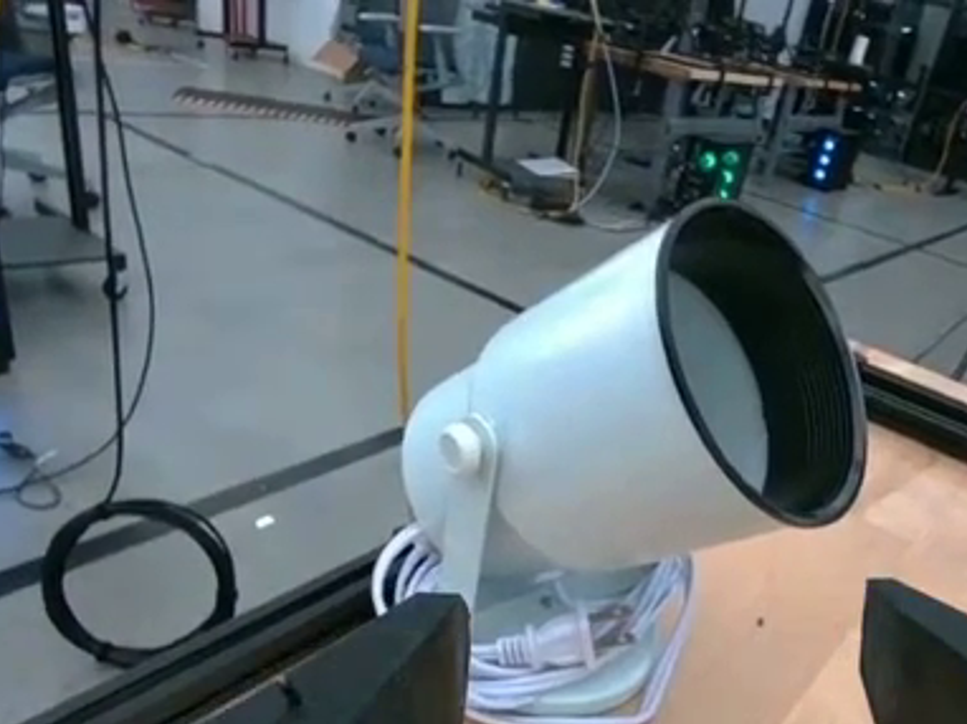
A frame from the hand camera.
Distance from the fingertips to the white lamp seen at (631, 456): 0.133 m.
